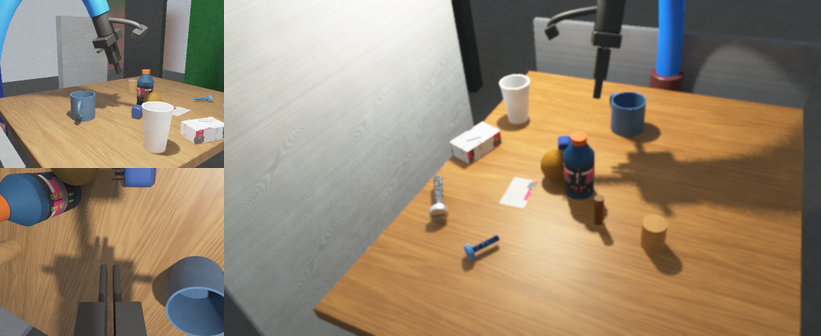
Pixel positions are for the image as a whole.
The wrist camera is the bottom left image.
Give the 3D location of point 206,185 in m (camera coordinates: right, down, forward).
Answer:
(0.118, -0.083, 0.219)

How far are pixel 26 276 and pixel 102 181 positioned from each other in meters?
0.29

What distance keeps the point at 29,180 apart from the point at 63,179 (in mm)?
43

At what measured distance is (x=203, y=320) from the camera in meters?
0.24

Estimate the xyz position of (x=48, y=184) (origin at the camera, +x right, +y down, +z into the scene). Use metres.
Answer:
(-0.077, -0.082, 0.215)

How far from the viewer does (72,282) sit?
0.37 m

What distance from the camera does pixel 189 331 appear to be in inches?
9.14

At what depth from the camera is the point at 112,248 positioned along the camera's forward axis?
1.002 feet

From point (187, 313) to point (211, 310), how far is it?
34 millimetres

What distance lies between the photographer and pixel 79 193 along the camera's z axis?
274 mm

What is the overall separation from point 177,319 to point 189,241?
0.368 ft

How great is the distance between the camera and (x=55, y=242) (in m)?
0.34

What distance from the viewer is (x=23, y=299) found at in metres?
0.46

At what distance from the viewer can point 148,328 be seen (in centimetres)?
35.8

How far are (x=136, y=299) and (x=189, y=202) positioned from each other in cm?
19.5

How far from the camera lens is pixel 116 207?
0.27 metres

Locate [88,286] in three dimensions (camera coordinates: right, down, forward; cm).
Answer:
(-4.8, 7.2, 36.4)

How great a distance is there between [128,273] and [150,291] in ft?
0.17
